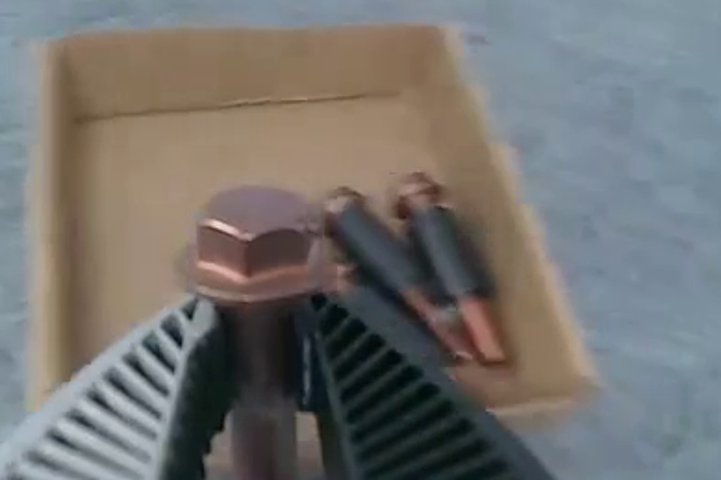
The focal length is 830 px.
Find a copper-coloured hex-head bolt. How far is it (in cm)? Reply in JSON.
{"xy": [421, 204], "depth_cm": 28.8}
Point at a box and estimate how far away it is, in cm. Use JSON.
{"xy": [154, 119], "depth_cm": 31.5}
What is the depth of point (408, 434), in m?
0.093
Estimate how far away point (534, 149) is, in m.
0.335
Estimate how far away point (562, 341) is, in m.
0.242
